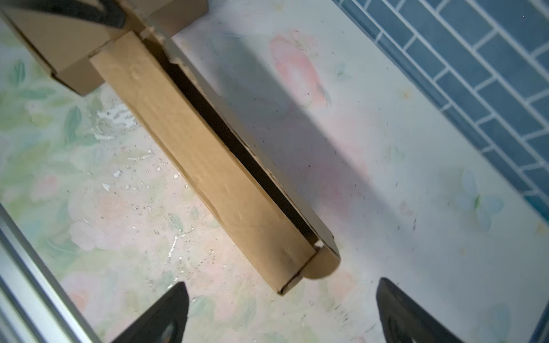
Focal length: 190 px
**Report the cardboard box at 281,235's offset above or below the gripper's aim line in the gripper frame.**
2.8 centimeters down

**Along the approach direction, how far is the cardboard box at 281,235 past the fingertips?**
Approximately 6.7 centimeters

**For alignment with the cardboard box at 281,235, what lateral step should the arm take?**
0.4 centimeters to the right

